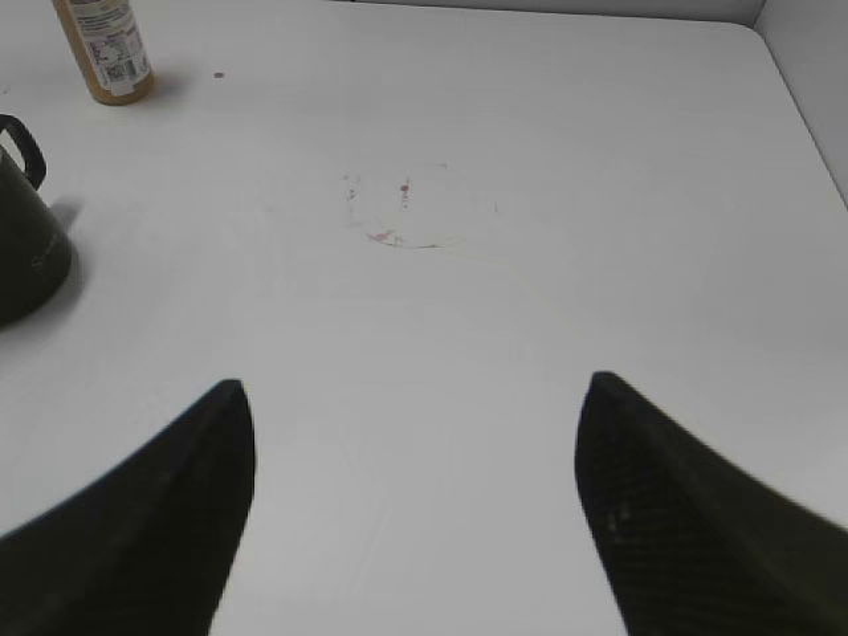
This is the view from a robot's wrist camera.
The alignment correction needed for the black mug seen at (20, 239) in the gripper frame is 215 millimetres left and 48 millimetres down.
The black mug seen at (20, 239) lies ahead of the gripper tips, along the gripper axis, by 246 millimetres.
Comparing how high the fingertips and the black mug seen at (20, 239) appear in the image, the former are lower.
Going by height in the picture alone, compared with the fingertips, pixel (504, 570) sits lower.
